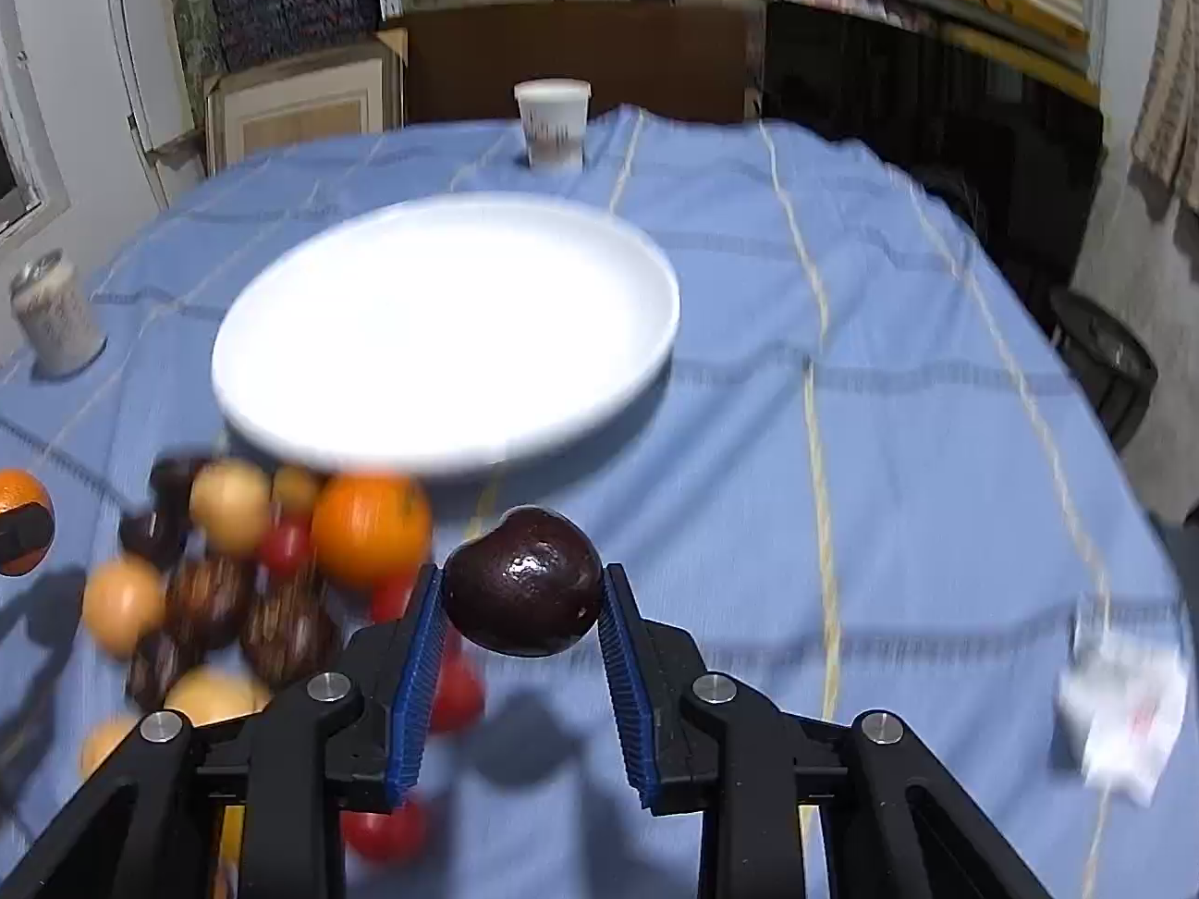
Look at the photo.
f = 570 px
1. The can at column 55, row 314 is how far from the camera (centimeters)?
Around 31.2 centimeters
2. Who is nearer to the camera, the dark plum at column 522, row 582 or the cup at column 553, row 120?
The dark plum
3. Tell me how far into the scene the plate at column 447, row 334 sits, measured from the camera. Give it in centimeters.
Around 31.9 centimeters
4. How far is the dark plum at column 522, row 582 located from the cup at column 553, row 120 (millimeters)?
Around 486 millimeters
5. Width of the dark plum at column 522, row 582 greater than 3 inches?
Nope
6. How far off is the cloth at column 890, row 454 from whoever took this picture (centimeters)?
Around 23.5 centimeters
